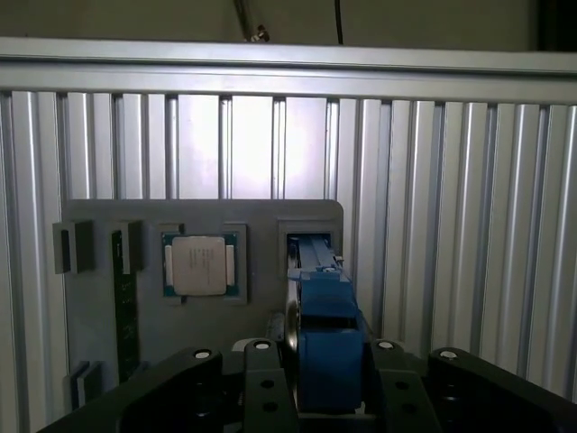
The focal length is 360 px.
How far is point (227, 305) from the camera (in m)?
0.264
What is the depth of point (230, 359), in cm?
11.3
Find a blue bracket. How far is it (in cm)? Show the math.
Pixel: (331, 333)
Endpoints: (301, 325), (363, 320)
Apparent size = sqrt((363 - 301)^2 + (325 - 320)^2) = 62 px
True size: about 2.2 cm
Depth = focal length * true size / apparent size = 360 * 2.2 / 62 = 12.8 cm
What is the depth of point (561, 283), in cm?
27.8
